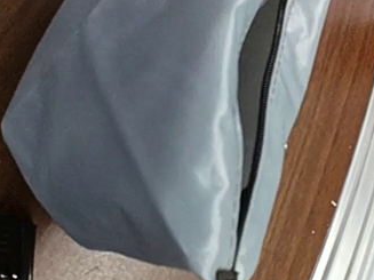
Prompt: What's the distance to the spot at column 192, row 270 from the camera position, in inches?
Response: 3.2 in

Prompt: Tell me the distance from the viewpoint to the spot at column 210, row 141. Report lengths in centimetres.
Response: 8.7 cm

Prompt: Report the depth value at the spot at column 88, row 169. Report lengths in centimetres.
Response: 10.3 cm

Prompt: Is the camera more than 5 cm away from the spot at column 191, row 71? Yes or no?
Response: yes

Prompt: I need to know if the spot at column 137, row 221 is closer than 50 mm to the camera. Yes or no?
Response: no

